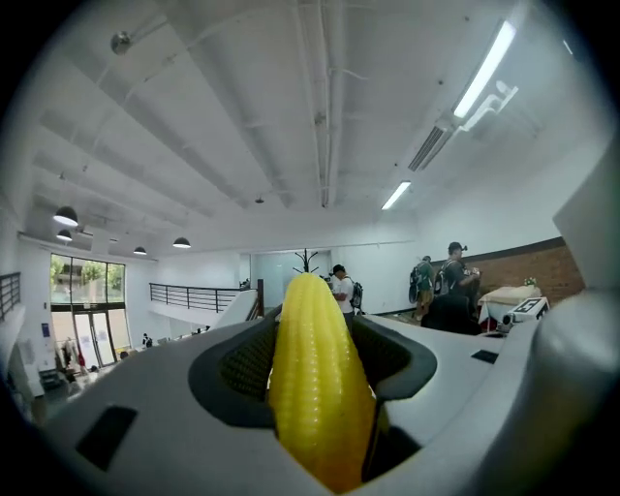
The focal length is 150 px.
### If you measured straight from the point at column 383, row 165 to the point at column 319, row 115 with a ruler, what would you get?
Approx. 171 cm

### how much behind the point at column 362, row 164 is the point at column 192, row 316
Approx. 147 cm

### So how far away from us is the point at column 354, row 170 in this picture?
Approx. 287 cm

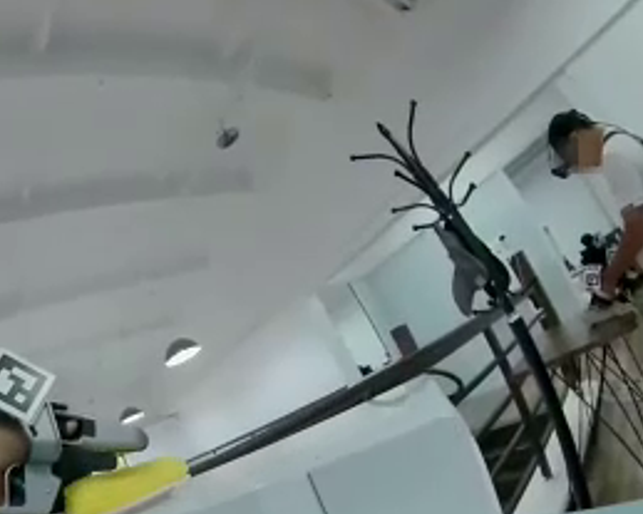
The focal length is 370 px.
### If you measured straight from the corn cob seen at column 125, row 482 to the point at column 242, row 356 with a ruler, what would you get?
Approx. 582 cm

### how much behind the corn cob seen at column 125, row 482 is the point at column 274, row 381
Approx. 517 cm

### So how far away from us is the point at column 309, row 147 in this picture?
Approx. 462 cm

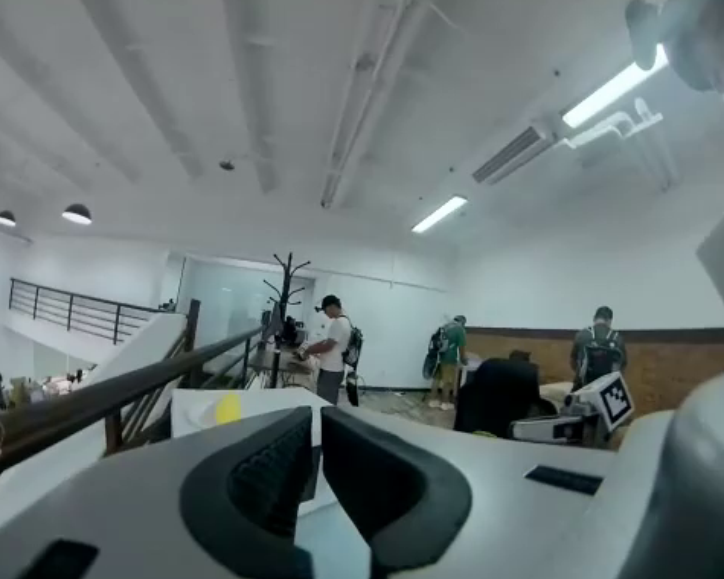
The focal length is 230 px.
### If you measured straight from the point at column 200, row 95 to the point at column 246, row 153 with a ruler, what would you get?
Approx. 115 cm

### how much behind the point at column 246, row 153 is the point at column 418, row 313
Approx. 178 cm

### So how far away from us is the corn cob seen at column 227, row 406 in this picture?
Approx. 39 cm

